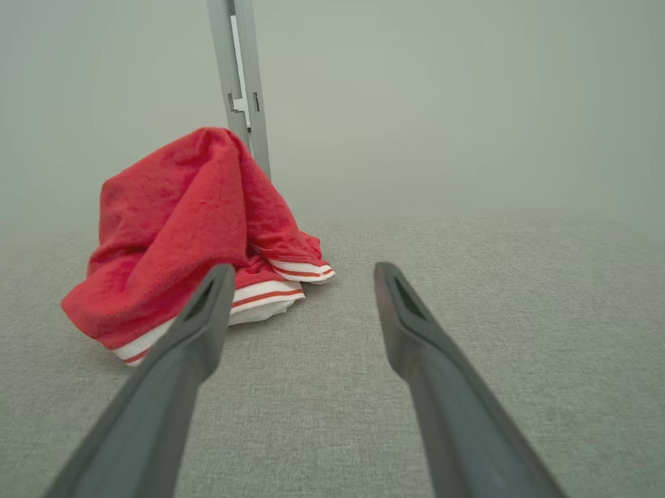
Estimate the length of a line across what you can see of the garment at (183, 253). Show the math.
Actual span ≈ 17.3 cm
Opposite edges: (72, 321), (278, 195)
Span in the image = √((278 − 72)² + (321 − 195)²) = 241 px
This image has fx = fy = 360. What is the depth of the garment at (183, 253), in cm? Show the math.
Distance = focal length × actual span / span in the image = 360 × 17.3 / 241 = 25.8 cm
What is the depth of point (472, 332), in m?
0.270
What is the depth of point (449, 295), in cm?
30.8
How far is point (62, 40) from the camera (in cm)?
68.5
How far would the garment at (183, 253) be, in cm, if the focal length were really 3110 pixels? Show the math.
Distance = focal length × actual span / span in the image = 3110 × 17.3 / 241 = 223.2 cm
